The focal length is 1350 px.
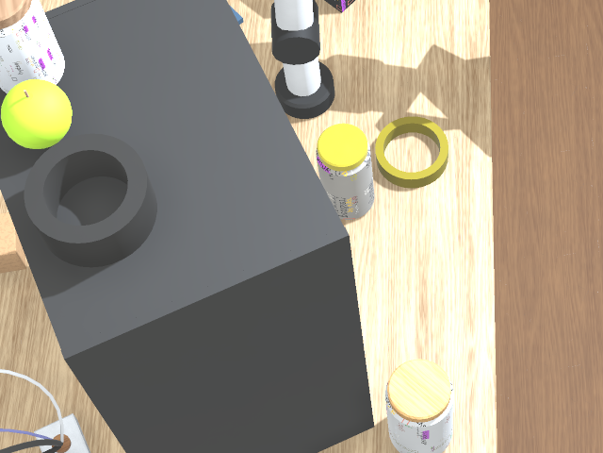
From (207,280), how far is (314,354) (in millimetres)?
236

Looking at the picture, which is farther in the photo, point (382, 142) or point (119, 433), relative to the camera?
point (382, 142)

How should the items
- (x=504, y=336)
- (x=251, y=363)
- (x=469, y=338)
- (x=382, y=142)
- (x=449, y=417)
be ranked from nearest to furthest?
(x=251, y=363)
(x=449, y=417)
(x=469, y=338)
(x=382, y=142)
(x=504, y=336)

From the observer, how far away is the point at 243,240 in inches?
47.56

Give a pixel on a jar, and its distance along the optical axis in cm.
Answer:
(346, 170), 167.7 cm

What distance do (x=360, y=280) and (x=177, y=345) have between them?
54.6cm

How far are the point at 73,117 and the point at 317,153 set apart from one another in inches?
18.82

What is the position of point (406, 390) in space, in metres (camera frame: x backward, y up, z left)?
(-1.523, -0.184, -0.118)

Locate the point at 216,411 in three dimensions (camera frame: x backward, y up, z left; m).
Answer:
(-1.409, -0.192, 0.089)

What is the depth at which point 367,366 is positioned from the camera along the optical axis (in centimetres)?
169.7

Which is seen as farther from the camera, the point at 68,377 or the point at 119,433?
the point at 68,377

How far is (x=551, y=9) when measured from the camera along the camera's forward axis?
2.736 meters

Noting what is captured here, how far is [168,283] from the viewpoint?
1195 mm

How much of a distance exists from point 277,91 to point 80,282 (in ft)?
2.345

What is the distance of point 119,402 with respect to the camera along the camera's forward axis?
1.291 m

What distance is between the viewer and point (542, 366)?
2.391 meters

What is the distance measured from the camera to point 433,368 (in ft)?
5.027

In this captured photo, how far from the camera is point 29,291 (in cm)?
178.9
